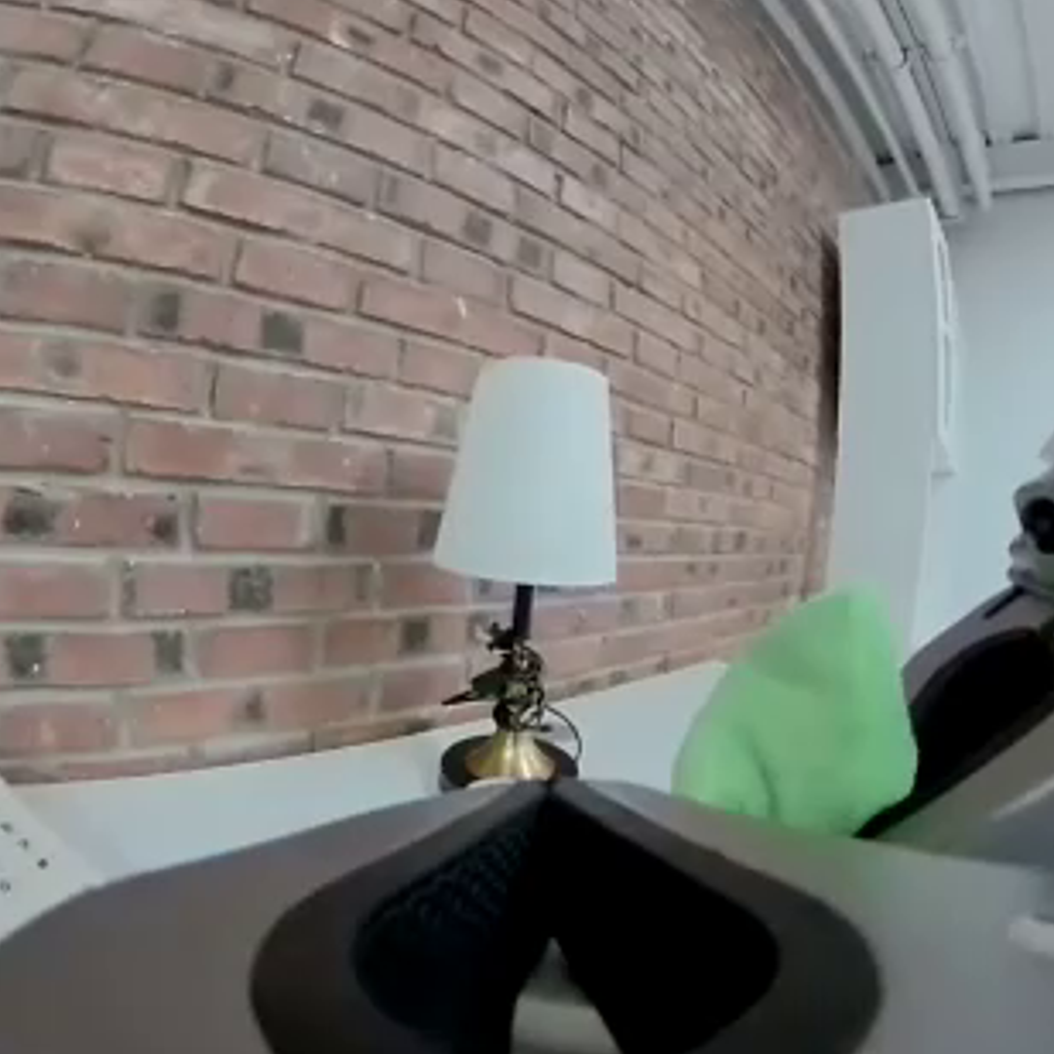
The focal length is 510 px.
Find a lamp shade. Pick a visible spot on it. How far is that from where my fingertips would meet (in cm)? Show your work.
Where the fingertips would meet: pixel (588, 771), depth ≈ 11.0 cm
Lamp shade: pixel (535, 463), depth ≈ 39.0 cm
Ahead = object depth − fingertip depth = 39.0 − 11.0 = 28.0 cm
Right of the fingertips ≈ -2.2 cm
Down from the fingertips ≈ -10.7 cm
Distance = √(ahead² + right² + down²) = √(28.0² + (-2.2)² + (-10.7)²) = 30.1 cm
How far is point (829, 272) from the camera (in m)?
1.40
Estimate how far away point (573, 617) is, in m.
0.74
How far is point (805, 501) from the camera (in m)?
1.35
